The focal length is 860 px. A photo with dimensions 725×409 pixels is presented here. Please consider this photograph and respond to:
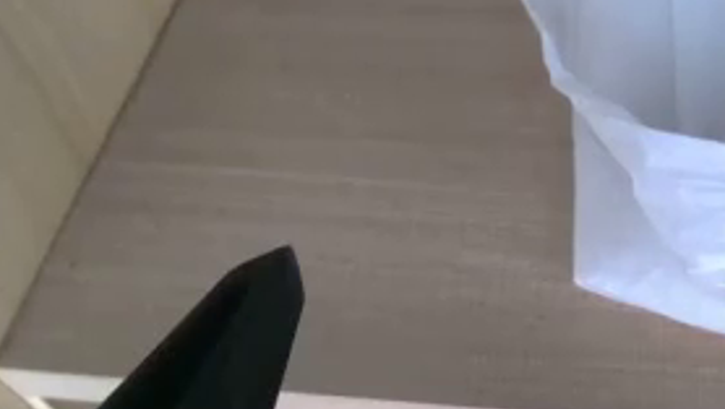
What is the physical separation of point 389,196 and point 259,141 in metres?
0.08

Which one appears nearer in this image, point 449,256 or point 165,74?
point 449,256

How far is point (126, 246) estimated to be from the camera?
1.542ft

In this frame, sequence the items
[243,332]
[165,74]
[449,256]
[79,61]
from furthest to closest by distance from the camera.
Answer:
1. [165,74]
2. [79,61]
3. [449,256]
4. [243,332]

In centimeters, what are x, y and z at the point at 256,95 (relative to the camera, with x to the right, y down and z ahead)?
(-5.6, -6.0, 52.8)

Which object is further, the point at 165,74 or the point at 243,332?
the point at 165,74

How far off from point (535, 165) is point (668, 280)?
0.13 m

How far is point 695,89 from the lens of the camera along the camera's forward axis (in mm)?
453

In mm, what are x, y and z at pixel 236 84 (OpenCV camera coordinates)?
(-68, -66, 536)

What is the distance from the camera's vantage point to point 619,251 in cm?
37.2

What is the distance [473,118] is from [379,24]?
0.326 feet

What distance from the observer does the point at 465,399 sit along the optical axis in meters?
0.38

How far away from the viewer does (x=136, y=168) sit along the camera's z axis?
504 millimetres

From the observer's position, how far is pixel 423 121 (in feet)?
1.62

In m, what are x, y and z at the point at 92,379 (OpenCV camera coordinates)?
(-0.120, 0.081, 0.425)

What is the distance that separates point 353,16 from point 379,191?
144mm

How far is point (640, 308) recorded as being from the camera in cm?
39.2

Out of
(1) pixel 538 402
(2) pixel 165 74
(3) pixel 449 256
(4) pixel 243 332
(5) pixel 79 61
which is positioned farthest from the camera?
(2) pixel 165 74

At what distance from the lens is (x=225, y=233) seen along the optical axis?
46.5 centimetres

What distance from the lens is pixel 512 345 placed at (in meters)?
0.39

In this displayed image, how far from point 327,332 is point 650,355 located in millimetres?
150

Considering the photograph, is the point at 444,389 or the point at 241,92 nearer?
the point at 444,389

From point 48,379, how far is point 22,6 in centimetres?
17.2
